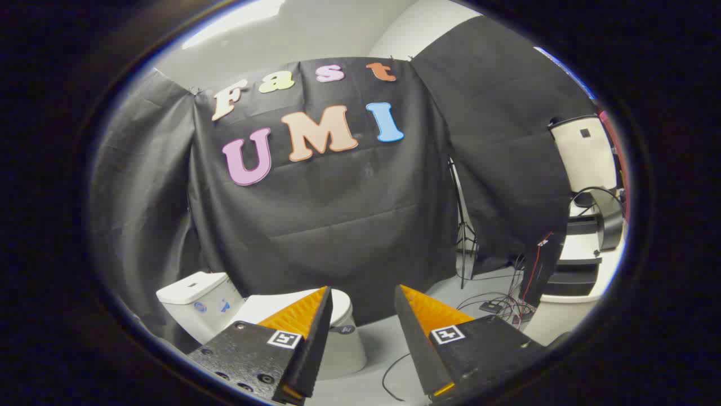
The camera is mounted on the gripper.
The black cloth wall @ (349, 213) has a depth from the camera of 84 centimeters.
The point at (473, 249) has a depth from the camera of 107 centimeters.
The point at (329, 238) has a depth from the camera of 82 centimeters.
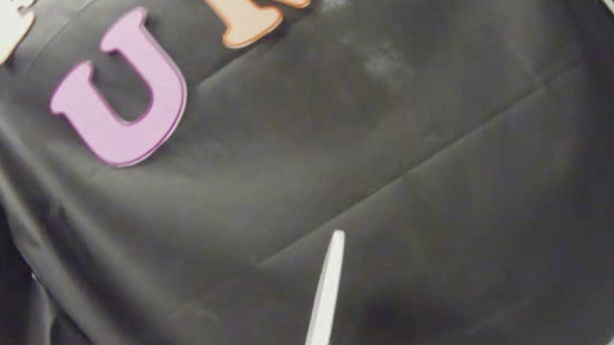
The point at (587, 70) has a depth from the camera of 51 centimeters.
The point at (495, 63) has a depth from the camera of 54 centimeters.
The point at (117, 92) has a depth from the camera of 65 centimeters.
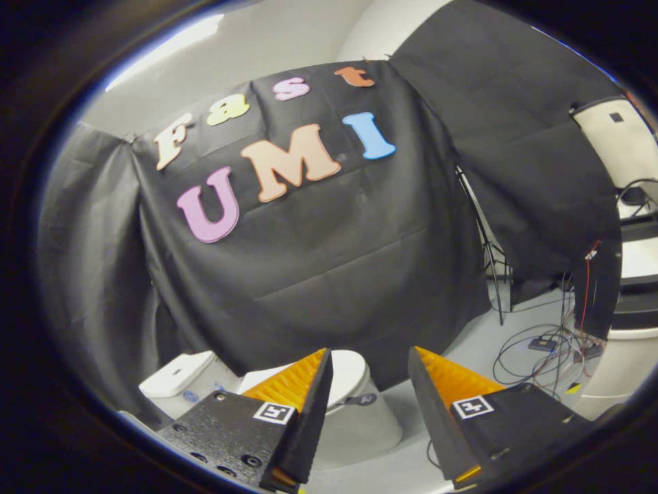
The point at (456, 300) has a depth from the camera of 87 centimeters.
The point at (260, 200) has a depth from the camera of 85 centimeters.
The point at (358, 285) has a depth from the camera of 82 centimeters.
